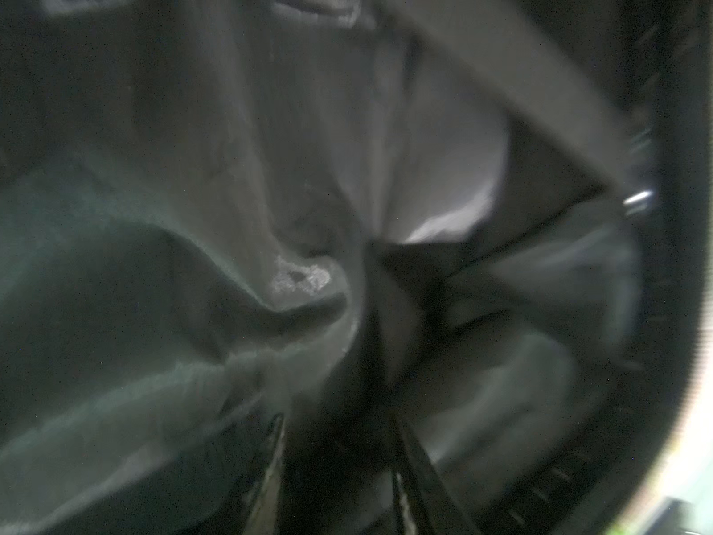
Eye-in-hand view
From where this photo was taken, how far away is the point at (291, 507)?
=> 13.0 centimetres
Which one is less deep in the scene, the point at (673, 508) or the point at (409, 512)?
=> the point at (409, 512)
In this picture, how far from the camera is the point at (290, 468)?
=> 13.7 centimetres
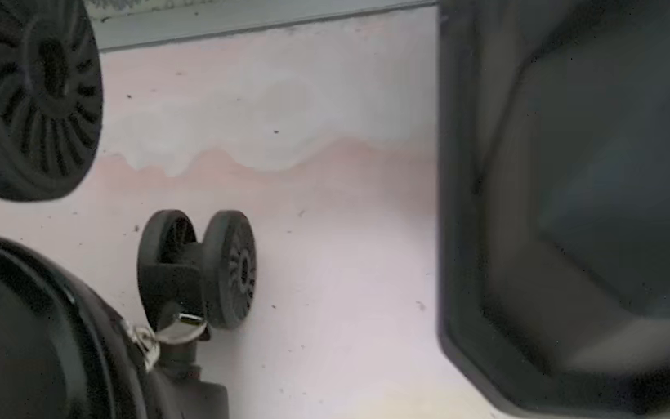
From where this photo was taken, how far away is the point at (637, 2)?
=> 9.5 centimetres
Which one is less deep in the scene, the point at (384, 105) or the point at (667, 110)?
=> the point at (667, 110)
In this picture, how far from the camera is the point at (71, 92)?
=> 13.5 centimetres
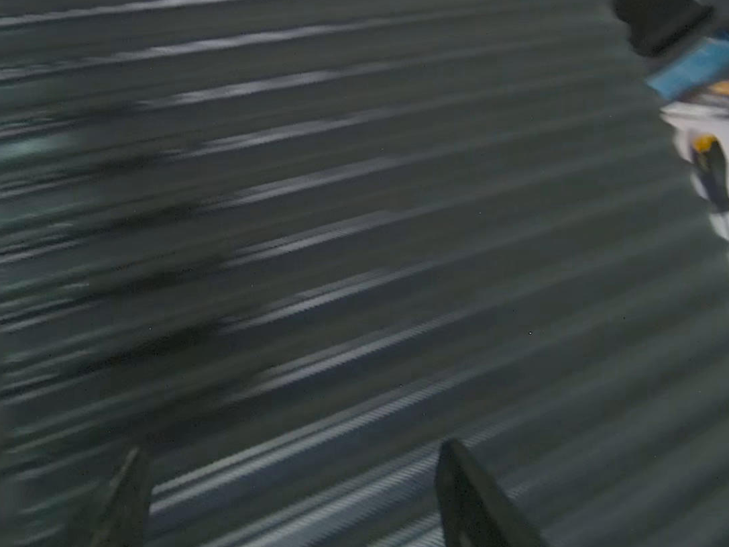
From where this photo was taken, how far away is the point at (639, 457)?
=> 21.3 centimetres
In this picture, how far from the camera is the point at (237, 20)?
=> 17.4 centimetres
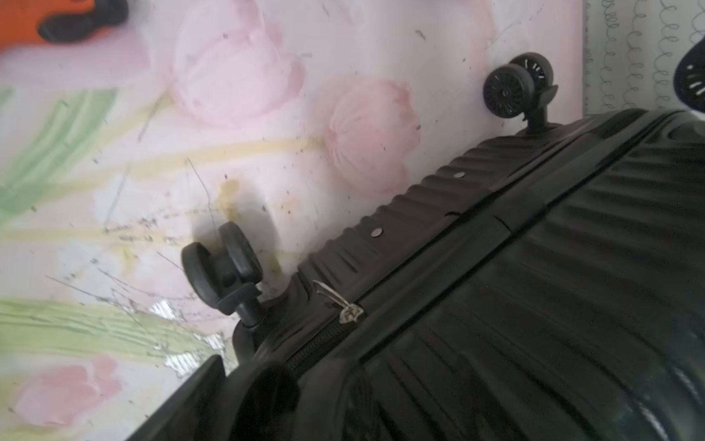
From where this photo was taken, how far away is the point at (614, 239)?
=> 16.0 centimetres
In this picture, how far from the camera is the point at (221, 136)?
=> 22.1 centimetres
